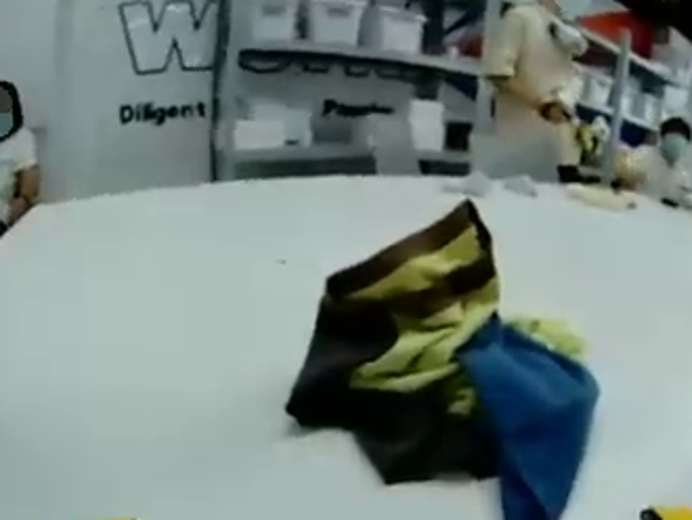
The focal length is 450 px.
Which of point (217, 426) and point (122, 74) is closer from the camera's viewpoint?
point (217, 426)

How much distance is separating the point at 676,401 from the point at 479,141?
127.4 cm

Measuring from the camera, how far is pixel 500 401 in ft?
0.794

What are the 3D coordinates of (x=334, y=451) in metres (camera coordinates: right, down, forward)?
(-0.009, 0.117, 0.256)

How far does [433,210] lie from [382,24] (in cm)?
169.0

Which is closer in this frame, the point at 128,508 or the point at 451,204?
the point at 128,508

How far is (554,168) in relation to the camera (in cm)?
157.4

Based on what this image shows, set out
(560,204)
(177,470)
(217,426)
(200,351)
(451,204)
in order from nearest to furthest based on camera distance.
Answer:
(177,470)
(217,426)
(200,351)
(451,204)
(560,204)

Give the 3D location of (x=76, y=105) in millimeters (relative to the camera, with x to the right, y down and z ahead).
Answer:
(-1559, -927, 2128)

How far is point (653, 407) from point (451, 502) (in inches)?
8.40

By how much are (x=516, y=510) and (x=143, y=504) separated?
207 mm

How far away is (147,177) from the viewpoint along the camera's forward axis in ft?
8.062

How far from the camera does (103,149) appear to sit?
228.9 cm

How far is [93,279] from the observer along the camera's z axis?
49.0 centimetres

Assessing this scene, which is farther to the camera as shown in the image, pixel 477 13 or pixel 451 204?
pixel 477 13

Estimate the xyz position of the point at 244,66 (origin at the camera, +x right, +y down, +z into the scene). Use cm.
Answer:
(-63.5, -119.4, 250.7)

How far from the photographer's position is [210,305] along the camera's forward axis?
0.438 metres

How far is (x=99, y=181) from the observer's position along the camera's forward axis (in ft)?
7.636

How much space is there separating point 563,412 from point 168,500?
23.8 centimetres

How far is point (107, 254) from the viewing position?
57.3 cm

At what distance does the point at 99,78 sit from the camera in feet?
7.037

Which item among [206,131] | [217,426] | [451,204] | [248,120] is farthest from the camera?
[206,131]

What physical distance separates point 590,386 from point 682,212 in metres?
1.722
